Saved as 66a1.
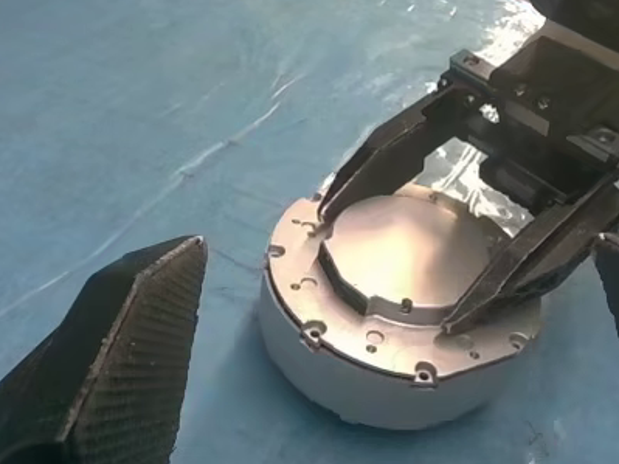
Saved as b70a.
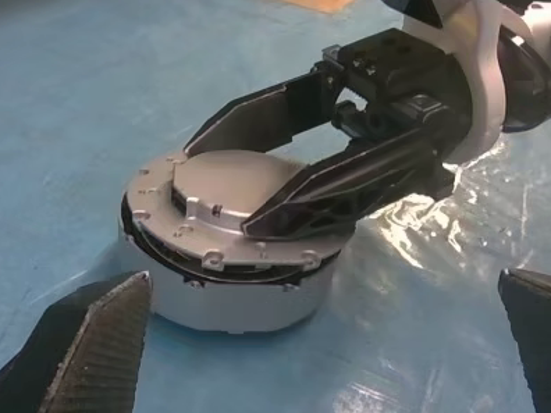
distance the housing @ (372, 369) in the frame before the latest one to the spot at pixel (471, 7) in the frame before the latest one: 17.1 inches.
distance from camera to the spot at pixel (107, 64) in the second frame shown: 16.1 inches.
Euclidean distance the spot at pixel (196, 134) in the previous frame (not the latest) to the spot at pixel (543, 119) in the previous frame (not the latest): 7.3 inches.
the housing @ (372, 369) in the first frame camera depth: 7.1 inches.
